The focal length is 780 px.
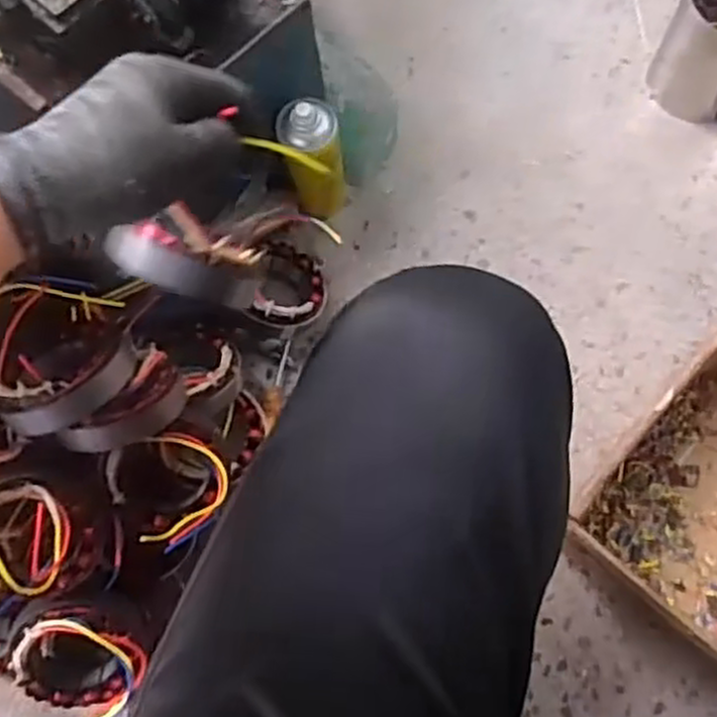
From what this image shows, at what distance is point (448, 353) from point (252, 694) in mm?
197

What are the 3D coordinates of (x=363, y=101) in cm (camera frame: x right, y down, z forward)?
(0.8, -32.4, 98.8)

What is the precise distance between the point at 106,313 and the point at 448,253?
0.394 metres

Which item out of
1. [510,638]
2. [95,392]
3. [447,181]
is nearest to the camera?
[510,638]

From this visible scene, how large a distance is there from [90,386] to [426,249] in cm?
43.9

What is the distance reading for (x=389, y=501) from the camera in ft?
1.281

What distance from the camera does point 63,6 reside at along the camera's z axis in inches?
25.07

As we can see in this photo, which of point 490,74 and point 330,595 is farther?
point 490,74

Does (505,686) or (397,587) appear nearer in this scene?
(397,587)

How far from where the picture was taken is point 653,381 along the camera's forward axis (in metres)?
0.886

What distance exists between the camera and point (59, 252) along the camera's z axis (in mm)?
741

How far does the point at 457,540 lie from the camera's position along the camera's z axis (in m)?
0.384

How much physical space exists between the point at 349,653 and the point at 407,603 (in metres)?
0.037

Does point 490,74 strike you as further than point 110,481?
Yes

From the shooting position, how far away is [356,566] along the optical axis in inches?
15.36

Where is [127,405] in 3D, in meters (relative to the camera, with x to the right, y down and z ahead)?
(-0.194, 0.040, 0.679)

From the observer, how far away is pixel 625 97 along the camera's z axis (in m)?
0.988

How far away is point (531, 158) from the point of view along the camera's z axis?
3.181 ft

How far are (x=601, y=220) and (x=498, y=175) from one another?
13.9 cm

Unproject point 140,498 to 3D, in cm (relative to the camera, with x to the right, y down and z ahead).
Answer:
(-20.8, 13.5, 77.0)

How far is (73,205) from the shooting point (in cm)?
39.0

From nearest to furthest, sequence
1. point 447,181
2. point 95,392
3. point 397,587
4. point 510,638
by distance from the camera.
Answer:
point 397,587 → point 510,638 → point 95,392 → point 447,181

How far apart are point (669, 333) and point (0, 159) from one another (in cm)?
74.4
